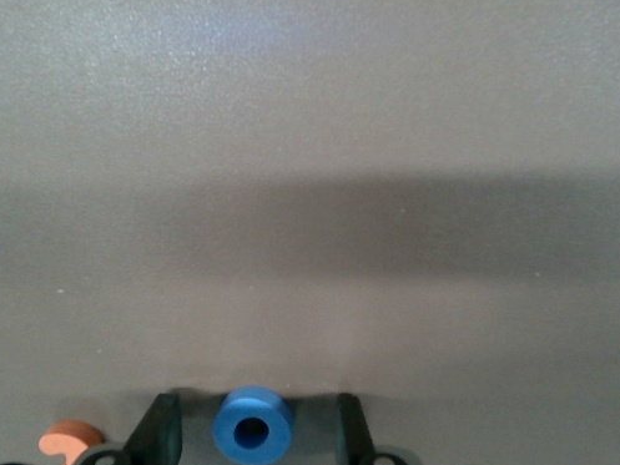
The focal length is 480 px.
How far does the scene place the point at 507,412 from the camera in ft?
0.502

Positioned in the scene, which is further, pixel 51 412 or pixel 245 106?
pixel 51 412

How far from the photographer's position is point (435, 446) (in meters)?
0.156

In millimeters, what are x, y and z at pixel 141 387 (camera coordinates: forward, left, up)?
(155, 55, -51)

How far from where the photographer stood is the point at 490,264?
14.3 cm

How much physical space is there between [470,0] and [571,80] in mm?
35

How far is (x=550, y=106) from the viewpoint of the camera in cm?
13.4

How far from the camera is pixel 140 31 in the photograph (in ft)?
0.435

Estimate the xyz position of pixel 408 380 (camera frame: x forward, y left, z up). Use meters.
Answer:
(0.152, -0.031, -0.047)

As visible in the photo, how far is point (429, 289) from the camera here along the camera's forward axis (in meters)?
0.146

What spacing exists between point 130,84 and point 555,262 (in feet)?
0.436

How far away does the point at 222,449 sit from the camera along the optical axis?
0.150 metres

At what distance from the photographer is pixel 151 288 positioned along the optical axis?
148 mm

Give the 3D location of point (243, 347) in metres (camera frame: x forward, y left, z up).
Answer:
(0.151, 0.021, -0.036)

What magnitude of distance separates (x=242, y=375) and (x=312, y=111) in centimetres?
8.5

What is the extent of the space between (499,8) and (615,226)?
69 millimetres

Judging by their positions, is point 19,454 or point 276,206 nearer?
point 276,206

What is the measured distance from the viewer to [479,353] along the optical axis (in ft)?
0.490

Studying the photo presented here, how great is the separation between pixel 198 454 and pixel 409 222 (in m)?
0.104

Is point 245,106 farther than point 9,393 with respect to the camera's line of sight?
No

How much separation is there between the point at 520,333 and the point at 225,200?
9.8 cm
